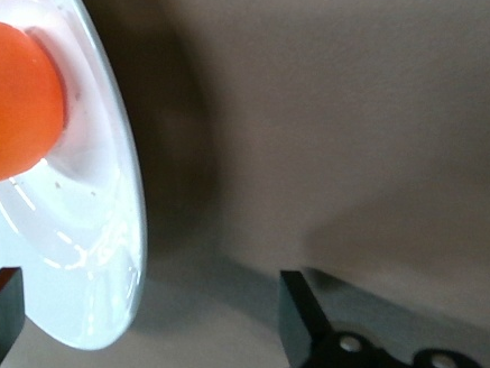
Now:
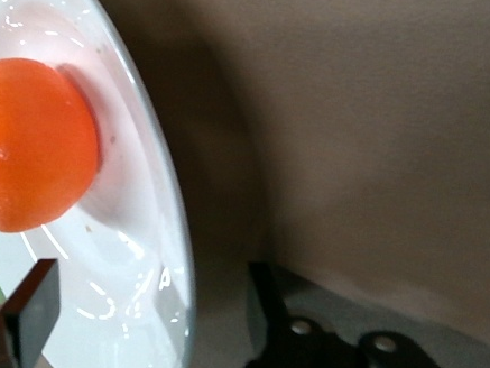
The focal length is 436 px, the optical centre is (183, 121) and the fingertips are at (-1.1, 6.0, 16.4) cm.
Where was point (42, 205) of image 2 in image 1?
[11, 155]
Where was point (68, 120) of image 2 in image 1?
[35, 77]
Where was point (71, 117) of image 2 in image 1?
[37, 74]
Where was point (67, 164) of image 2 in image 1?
[34, 117]
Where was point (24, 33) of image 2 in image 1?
out of view
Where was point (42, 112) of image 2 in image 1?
[9, 68]
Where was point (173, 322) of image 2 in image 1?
[129, 270]
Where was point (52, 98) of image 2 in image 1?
[18, 55]
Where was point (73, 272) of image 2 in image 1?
[42, 222]
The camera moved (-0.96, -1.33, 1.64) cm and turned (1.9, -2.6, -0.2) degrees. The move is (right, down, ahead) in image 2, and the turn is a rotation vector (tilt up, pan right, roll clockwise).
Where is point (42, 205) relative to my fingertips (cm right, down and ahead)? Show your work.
Same point in image 1: (11, 155)
Lens distortion: small
With the camera's turn undone = (11, 155) rotated by (-1.9, 2.6, 0.2) degrees = (33, 168)
Shift in y = 168 − 205 = -37 px
Pixels from centre = 168 − 121 = 47 px
Depth = (focal length × move down − pixels from centre × move ahead) / shift = (436 × (-1.33) − 47 × 1.64) / (-37) = (-579.88 − 77.08) / (-37) = -656.96 / (-37) = 17.8 cm
Right of the camera = (x − centre x) × depth / focal length = (42 − 183) × 17.8 / 436 = -5.8 cm
Down from the camera = (y − centre y) × depth / focal length = (205 − 121) × 17.8 / 436 = 3.4 cm
Offset = (right, down, depth) − fingertips = (-5.8, 3.4, 17.8) − (-1.1, 6.0, 16.4) = (-4.7, -2.6, 1.4) cm
Between the fingers? no
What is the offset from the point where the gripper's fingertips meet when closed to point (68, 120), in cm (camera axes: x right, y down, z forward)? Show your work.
Same point in image 1: (35, 77)
Lens distortion: small
With the camera's turn undone = (35, 77) rotated by (-1.9, 2.6, 0.2) degrees = (57, 92)
Shift in y = 92 − 120 = -28 px
Pixels from centre = 92 − 121 = -29 px
Depth = (focal length × move down − pixels from centre × move ahead) / shift = (436 × (-1.33) − (-29) × 1.64) / (-28) = (-579.88 − (-47.56)) / (-28) = -532.32 / (-28) = 19.0 cm
Right of the camera = (x − centre x) × depth / focal length = (68 − 183) × 19.0 / 436 = -5.0 cm
Down from the camera = (y − centre y) × depth / focal length = (120 − 121) × 19.0 / 436 = 0.0 cm
Offset = (right, down, depth) − fingertips = (-5.0, 0.0, 19.0) − (-1.1, 6.0, 16.4) = (-3.9, -6.0, 2.6) cm
Between the fingers? no
